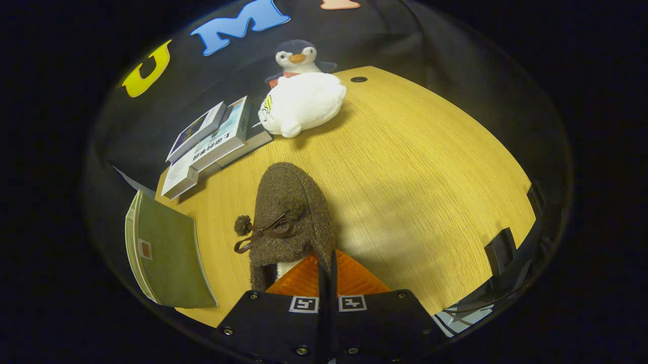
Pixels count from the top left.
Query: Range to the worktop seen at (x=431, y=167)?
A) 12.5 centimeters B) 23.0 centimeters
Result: B) 23.0 centimeters
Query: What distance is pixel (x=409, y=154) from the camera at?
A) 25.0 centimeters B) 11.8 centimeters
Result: A) 25.0 centimeters
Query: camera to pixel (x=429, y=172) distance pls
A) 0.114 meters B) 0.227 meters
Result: B) 0.227 meters
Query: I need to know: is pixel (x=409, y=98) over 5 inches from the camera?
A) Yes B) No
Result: A) Yes
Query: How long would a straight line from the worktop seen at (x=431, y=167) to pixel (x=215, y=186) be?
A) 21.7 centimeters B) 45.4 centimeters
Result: B) 45.4 centimeters
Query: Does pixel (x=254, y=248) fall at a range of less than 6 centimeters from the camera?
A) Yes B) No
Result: B) No
